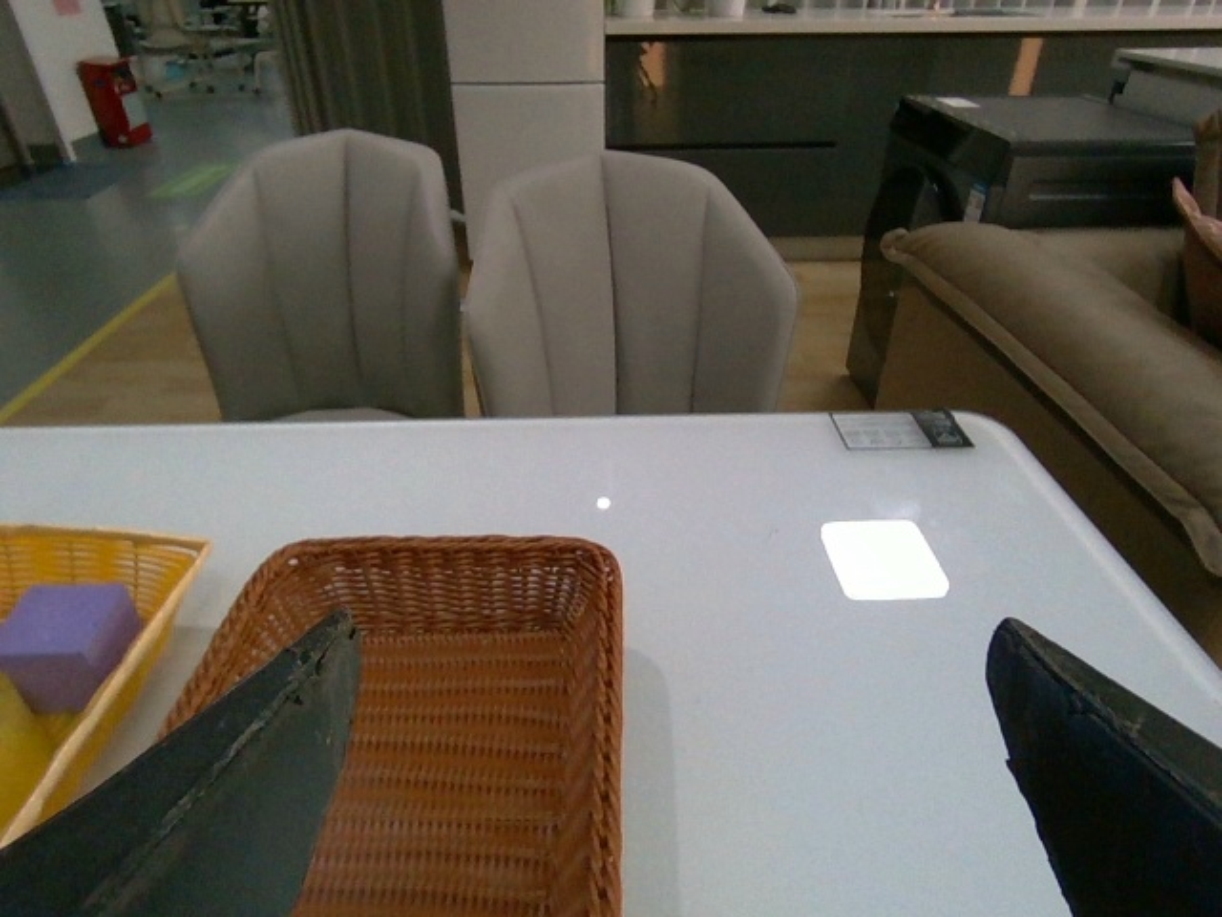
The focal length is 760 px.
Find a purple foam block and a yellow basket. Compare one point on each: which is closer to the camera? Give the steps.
Purple foam block: at (65, 635), depth ≈ 47.6 cm
Yellow basket: at (155, 564), depth ≈ 56.3 cm
Comparison: 47.6 < 56.3
Closer to the camera: purple foam block
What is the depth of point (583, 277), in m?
1.04
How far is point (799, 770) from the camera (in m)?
0.47
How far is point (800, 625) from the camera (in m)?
0.58
